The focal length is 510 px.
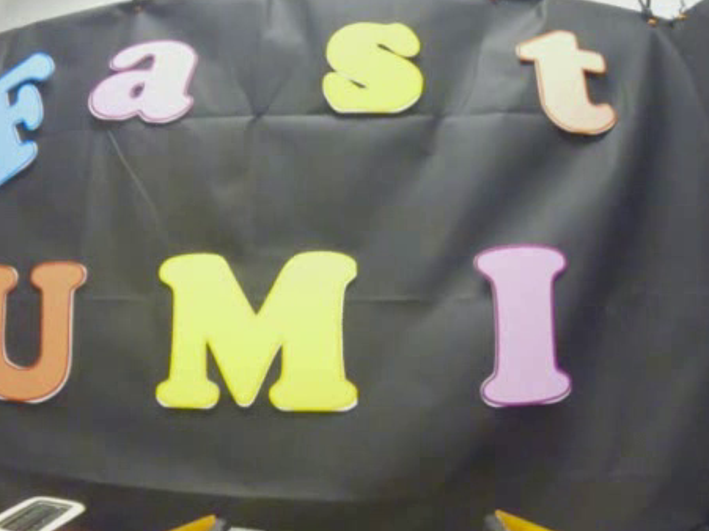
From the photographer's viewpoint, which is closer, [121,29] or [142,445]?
[142,445]

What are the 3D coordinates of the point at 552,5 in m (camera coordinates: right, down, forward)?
(0.441, -0.701, 0.943)

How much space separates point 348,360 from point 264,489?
0.30m

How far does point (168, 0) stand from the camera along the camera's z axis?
3.182ft

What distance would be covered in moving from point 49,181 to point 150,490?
730mm

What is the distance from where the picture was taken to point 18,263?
33.99 inches

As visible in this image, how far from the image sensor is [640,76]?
0.88 meters

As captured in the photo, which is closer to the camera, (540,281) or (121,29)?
(540,281)

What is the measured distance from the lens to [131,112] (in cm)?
92.0

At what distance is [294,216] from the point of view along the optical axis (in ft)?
2.91

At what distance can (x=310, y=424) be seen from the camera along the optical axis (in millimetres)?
809

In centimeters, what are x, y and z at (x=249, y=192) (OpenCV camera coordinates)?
(-18.8, -15.4, 89.3)

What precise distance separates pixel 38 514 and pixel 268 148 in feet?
2.81

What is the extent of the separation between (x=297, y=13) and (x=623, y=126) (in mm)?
711

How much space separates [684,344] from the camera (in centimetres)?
77.5

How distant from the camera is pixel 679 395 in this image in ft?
2.47

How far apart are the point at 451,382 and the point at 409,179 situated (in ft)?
1.35

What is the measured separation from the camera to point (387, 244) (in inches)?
34.25

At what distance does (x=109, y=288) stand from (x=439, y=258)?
599 mm

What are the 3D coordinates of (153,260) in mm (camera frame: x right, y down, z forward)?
(-366, -19, 875)
